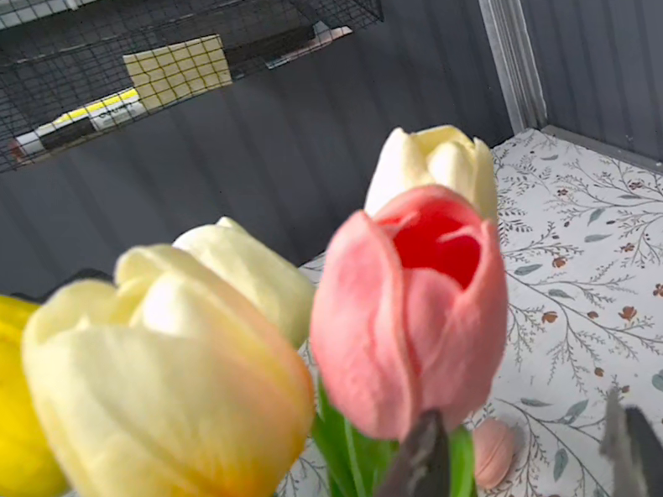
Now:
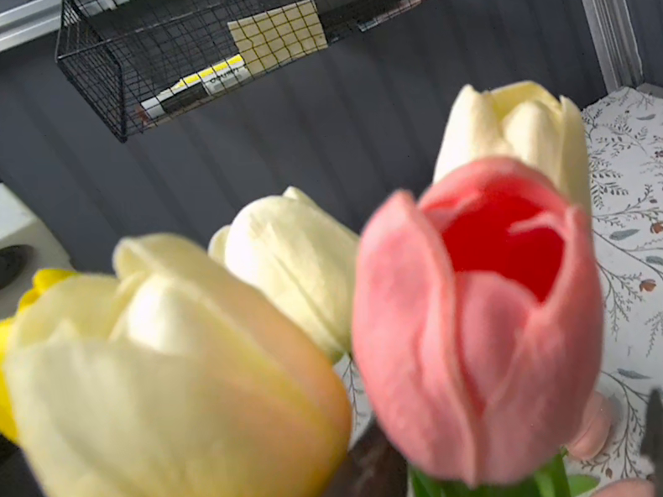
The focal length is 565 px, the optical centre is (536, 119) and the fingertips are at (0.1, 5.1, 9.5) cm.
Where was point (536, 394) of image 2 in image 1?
[459, 359]
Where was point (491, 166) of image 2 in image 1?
[426, 192]
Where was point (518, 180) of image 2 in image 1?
[447, 202]
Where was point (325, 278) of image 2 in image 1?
[260, 294]
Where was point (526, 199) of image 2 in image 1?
[452, 217]
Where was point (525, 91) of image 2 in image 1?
[445, 133]
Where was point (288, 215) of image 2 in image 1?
[224, 242]
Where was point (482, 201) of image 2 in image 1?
[419, 218]
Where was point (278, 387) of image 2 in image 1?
[266, 364]
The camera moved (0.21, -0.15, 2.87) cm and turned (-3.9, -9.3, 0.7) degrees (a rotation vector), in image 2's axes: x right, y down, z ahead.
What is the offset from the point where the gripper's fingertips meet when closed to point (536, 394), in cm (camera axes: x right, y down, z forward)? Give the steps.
Same point in image 1: (459, 359)
Lens distortion: small
With the camera's turn undone = (459, 359) rotated by (3.9, 9.3, -0.7) degrees = (555, 313)
Shift in y = 313 − 394 = -81 px
Pixels from centre = 313 − 119 = 194 px
Depth = (focal length × move down − pixels from centre × move ahead) ÷ shift = (565 × (-0.15) − 194 × 2.87) ÷ (-81) = (-84.75 − 556.78) ÷ (-81) = -641.53 ÷ (-81) = 7.9 cm
Right of the camera ≈ 0.0 cm
Down from the camera ≈ 3.6 cm
From the fingertips = (right, down, depth) − fingertips = (0.0, 3.6, 7.9) − (0.1, 5.1, 9.5) = (-0.1, -1.5, -1.6) cm
Would closing now pinch that exact spot? no
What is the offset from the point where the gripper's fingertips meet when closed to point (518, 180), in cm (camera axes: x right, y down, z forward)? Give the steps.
Same point in image 1: (447, 202)
Lens distortion: small, but non-square pixels can throw off triangulation
Estimated depth ≈ 7.8 cm
Right of the camera = (x − centre x) × depth ÷ focal length = (518 − 536) × 7.8 ÷ 565 = -0.2 cm
Down from the camera = (y − centre y) × depth ÷ focal length = (180 − 119) × 7.8 ÷ 565 = 0.8 cm
From the fingertips = (right, down, depth) − fingertips = (-0.2, 0.8, 7.8) − (0.1, 5.1, 9.5) = (-0.3, -4.3, -1.7) cm
Would closing now pinch that exact spot? no
